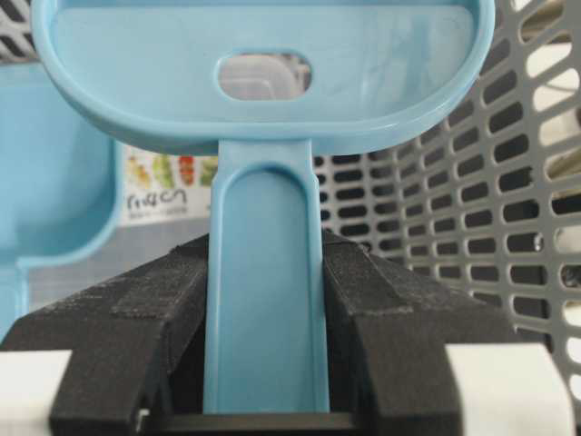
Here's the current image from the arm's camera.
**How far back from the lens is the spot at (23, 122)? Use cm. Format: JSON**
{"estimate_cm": 36.3}

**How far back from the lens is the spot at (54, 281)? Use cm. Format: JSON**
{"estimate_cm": 35.6}

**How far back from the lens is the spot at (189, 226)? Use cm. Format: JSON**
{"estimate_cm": 36.6}

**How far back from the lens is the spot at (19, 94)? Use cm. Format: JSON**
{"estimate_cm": 36.3}

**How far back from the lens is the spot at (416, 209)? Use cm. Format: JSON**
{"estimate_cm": 42.2}

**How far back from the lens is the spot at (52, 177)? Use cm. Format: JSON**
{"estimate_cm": 36.2}

